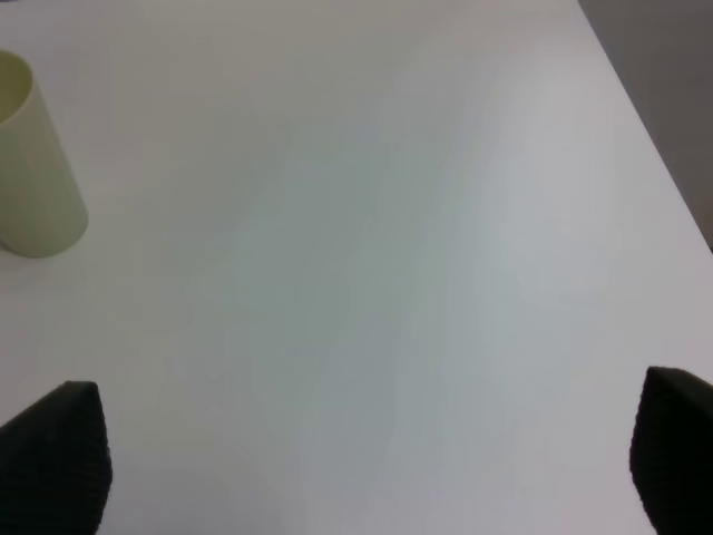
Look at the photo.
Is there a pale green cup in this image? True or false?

True.

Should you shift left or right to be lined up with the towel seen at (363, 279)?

Not found.

